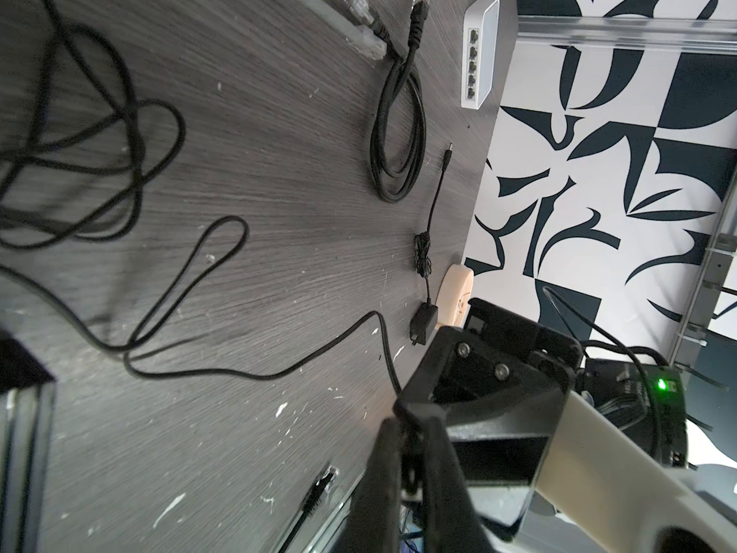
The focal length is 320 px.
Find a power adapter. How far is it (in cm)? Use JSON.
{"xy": [424, 318], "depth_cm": 47.2}
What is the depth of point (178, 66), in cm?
11.8
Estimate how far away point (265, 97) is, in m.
0.154
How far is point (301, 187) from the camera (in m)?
0.193
